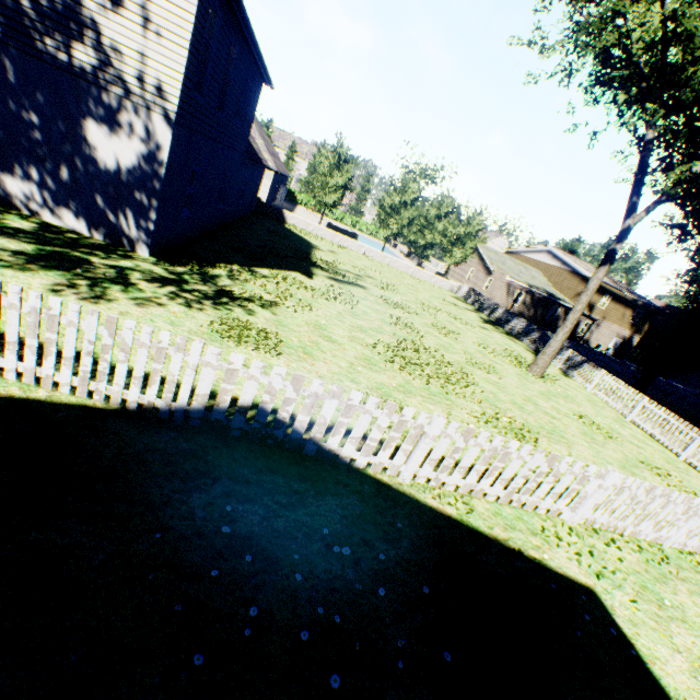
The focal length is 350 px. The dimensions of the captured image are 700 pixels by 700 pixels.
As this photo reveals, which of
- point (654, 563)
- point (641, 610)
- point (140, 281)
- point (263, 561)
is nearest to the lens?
point (263, 561)

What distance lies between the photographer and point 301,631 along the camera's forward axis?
10.4 feet

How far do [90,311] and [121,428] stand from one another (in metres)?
1.46

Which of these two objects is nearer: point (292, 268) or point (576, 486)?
point (576, 486)

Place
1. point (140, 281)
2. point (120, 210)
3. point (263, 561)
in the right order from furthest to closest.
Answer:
point (120, 210), point (140, 281), point (263, 561)

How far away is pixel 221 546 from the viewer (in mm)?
3547

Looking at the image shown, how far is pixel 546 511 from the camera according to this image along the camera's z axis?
6.53 metres

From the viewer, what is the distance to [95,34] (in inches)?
306

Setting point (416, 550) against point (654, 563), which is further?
point (654, 563)

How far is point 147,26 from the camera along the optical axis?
7812 mm

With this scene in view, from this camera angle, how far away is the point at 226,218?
18.6 meters

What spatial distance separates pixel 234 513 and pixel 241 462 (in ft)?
2.60

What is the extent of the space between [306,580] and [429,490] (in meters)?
2.70

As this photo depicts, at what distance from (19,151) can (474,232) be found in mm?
32401

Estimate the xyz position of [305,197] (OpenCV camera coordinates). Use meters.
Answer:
(-7.41, -25.53, 58.56)

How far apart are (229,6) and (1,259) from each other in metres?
8.74

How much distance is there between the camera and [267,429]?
4.95 meters

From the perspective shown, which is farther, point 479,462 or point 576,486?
point 576,486

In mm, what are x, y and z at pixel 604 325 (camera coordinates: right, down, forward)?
(30062, -2909, 41375)

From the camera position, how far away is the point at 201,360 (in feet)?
14.5

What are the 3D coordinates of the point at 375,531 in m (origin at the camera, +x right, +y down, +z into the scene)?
(0.33, 2.33, 4.51)

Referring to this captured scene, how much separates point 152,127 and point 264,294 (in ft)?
16.2

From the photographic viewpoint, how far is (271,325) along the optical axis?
9070mm
